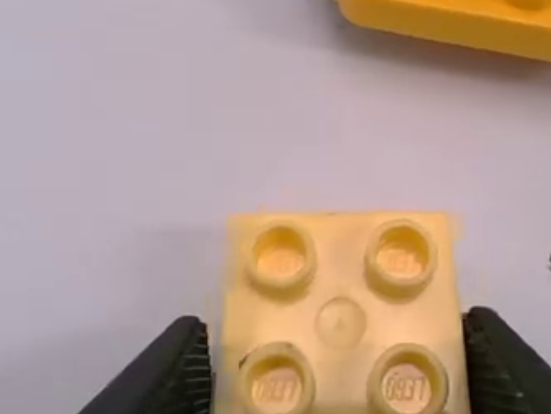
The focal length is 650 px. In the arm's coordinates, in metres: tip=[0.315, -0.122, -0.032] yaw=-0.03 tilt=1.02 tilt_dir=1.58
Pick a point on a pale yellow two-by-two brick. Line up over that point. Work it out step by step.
Pale yellow two-by-two brick: at (341, 356)
Going straight down, the gripper lands at: (336, 348)
Gap right in the picture ≈ 0.001 m
Gap up in the picture ≈ -0.004 m
Picture right, in the arm's axes = (cos(yaw), sin(yaw)) = (cos(-0.03), sin(-0.03)) = (1.000, -0.030)
Picture up, in the arm's axes = (-sin(yaw), cos(yaw)) = (0.030, 1.000)
Move = gap right × picture right + gap up × picture up = 0.001 × (1.000, -0.030) + (-0.004) × (0.030, 1.000) = (0.001, -0.004) m
New position = tip + move = (0.315, -0.122) + (0.001, -0.004) = (0.316, -0.126) m
Length of the move = √(0.001² + (-0.004)²) = 0.004 m
Lined up already (within 0.02 m)? 0.004 < 0.02, so yes
